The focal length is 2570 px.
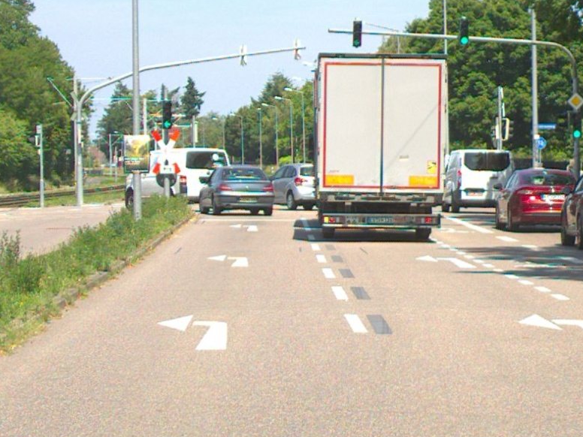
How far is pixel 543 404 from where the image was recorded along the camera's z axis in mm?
16260

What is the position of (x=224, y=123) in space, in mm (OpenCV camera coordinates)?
(-1901, -2670, 72893)

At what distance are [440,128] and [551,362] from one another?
3152 cm

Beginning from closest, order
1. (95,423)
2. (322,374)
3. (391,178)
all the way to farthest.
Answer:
(95,423), (322,374), (391,178)

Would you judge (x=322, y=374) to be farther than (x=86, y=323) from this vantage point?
No

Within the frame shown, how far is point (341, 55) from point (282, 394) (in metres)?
34.6

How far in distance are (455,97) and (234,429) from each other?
36.7 metres

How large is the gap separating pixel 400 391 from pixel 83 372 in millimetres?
2901

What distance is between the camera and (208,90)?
239ft

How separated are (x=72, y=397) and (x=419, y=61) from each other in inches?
1370

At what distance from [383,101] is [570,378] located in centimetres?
3305

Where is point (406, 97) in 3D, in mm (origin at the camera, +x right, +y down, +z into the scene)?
(2293, -2394, 51040)

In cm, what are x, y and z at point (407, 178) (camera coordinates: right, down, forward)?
(230, -80, 5107)

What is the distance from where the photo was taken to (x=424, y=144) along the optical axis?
51.0 m

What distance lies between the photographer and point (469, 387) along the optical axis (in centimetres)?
1750

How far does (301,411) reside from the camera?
1578 centimetres

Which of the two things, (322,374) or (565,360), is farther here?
(565,360)

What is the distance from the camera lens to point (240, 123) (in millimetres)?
72578

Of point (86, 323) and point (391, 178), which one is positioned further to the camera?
point (391, 178)

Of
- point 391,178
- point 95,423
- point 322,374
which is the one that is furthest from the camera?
point 391,178

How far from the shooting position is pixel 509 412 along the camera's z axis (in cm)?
1567

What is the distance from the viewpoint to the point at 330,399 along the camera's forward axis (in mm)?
16511

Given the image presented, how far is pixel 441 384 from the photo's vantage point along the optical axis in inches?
699
